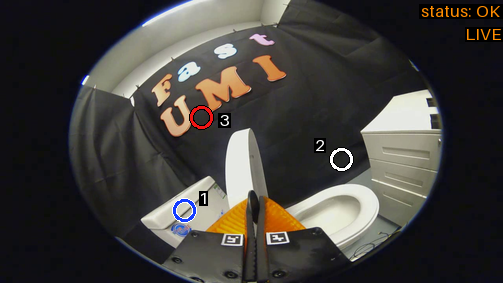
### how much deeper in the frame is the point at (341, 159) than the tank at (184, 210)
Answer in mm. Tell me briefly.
The gap is 732 millimetres.

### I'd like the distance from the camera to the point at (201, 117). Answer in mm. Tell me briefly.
1049 millimetres or so.

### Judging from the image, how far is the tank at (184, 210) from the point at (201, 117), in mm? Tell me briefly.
The distance is about 940 millimetres.

